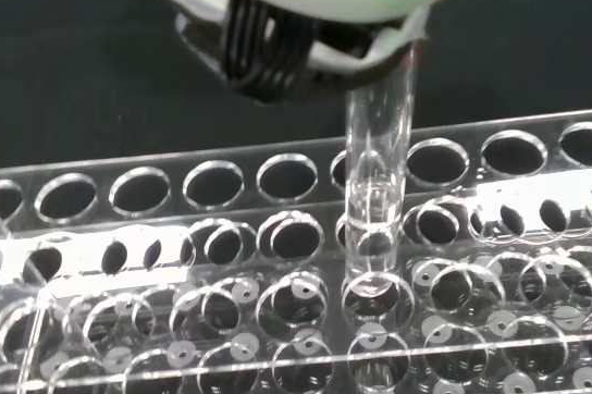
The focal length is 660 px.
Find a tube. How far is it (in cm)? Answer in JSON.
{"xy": [380, 108], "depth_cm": 15.1}
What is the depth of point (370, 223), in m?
0.186
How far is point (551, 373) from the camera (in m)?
0.221
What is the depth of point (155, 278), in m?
0.221
